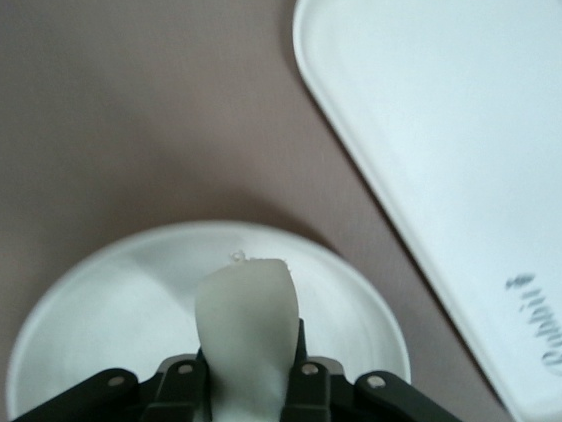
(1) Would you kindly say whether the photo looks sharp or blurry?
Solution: The photo looks rather soft and blurry.
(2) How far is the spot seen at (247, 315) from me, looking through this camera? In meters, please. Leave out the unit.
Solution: 0.120
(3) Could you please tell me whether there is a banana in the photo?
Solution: No, there is no banana in the photo.
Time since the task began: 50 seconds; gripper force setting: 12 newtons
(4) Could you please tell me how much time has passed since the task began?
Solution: 50 seconds
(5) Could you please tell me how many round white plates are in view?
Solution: One round plate
